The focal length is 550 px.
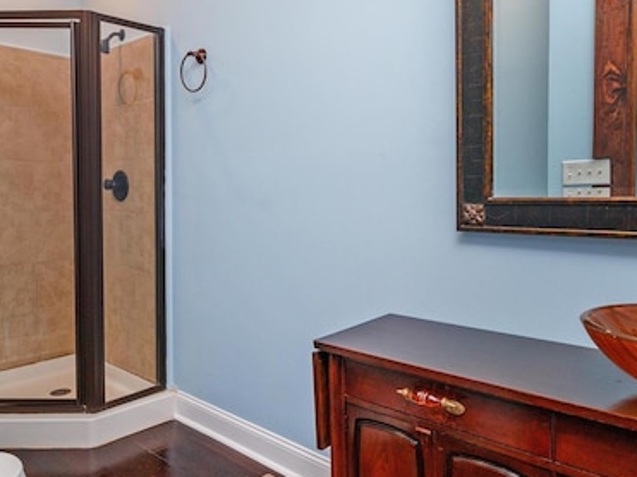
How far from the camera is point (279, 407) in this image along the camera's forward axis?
232 cm

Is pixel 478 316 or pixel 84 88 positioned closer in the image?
pixel 478 316

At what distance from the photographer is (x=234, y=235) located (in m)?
2.48

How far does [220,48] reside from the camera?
2452 millimetres

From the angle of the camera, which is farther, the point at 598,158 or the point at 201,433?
the point at 201,433

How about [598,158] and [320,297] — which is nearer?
[598,158]

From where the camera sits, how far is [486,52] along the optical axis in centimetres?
163

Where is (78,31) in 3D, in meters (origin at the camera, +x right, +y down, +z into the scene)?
(-1.13, -0.97, 2.44)

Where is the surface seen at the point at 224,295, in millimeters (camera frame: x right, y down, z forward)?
(-452, 270, 2556)

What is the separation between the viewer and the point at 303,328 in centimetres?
223

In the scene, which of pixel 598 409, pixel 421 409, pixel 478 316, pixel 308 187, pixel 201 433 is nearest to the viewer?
pixel 598 409

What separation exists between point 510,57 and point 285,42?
933 millimetres

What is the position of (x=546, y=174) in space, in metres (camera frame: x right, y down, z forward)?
(0.63, -0.18, 1.57)

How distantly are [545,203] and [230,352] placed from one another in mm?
1555

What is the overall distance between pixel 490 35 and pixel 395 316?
3.06 feet

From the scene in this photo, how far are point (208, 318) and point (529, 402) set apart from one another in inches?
68.7

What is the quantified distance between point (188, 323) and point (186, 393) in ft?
1.18

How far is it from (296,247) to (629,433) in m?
1.35

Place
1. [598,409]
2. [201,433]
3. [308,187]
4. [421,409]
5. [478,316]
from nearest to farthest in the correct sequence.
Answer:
[598,409]
[421,409]
[478,316]
[308,187]
[201,433]

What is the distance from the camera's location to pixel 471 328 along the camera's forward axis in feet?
5.68

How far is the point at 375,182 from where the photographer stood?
195cm

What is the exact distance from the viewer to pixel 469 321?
1.76 meters

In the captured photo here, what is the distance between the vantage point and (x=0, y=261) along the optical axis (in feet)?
9.36
